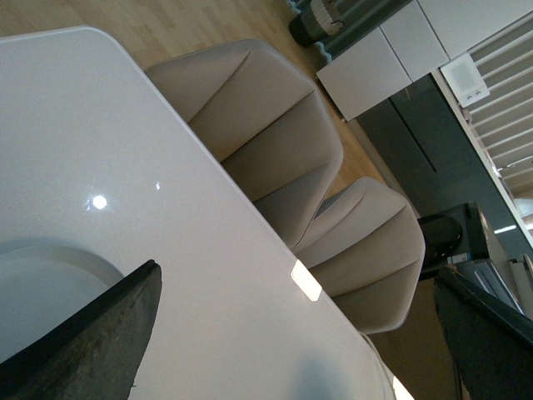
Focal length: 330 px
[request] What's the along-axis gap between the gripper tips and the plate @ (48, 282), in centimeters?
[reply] 19.6 cm forward.
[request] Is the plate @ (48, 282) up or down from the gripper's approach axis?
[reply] Down.
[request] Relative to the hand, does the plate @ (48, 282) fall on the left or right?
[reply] Left.
